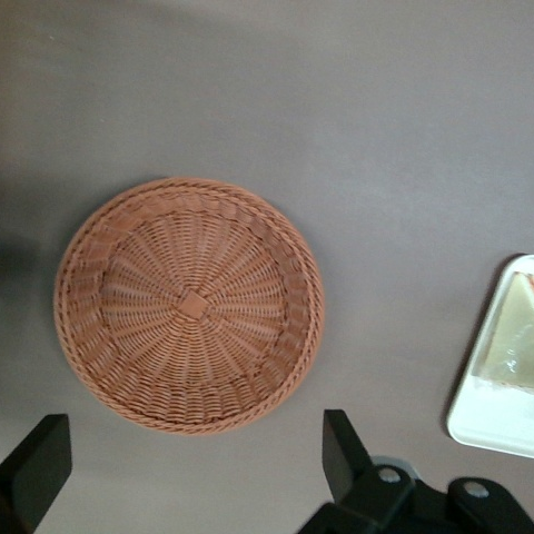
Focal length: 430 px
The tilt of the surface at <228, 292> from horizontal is 3°.
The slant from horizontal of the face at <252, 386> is 55°.
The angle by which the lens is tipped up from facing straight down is 12°.
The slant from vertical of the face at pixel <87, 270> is 31°.
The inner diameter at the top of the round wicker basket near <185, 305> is 10.8 inches.
